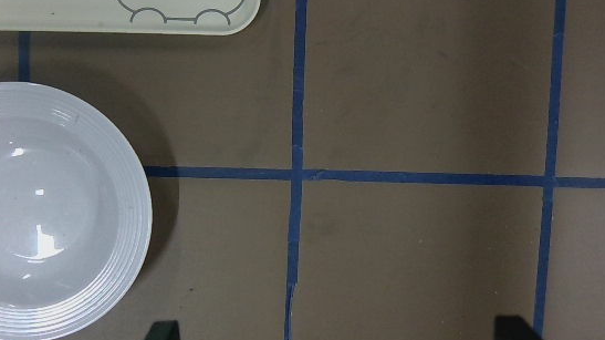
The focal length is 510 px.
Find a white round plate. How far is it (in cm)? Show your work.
Pixel: (45, 216)
Opposite edges: (45, 86), (45, 339)
Size in pixels = 339 - 86 = 253 px
True size: about 22.1 cm
Distance from the camera = focal length * true size / size in pixels = 510 * 22.1 / 253 = 44.5 cm
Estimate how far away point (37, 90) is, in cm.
42.8
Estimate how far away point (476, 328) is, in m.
0.49
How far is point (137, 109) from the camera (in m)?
0.46
